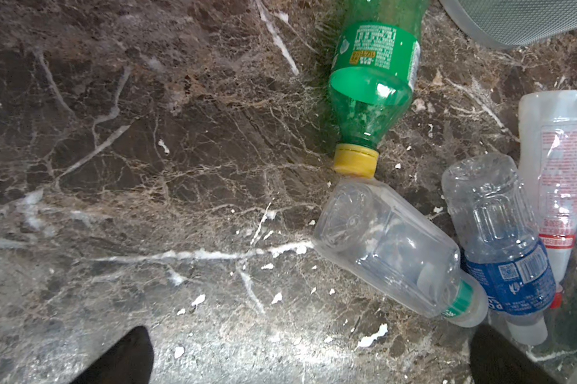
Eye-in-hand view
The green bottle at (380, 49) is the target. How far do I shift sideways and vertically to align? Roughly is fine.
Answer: 5 centimetres to the right and 5 centimetres up.
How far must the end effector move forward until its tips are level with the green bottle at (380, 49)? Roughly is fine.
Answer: 16 centimetres or so.
